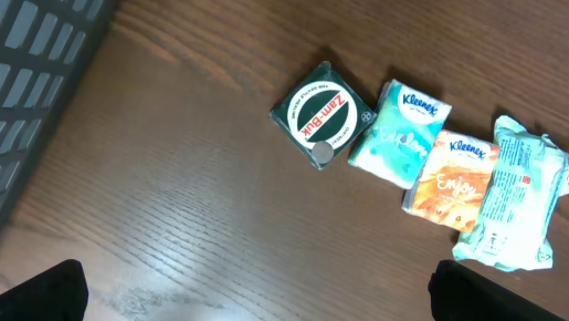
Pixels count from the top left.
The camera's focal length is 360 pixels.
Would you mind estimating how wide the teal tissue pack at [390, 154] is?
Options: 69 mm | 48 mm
48 mm

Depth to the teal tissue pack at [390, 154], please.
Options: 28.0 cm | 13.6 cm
28.0 cm

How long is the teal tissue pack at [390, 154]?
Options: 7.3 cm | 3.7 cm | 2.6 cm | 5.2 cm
7.3 cm

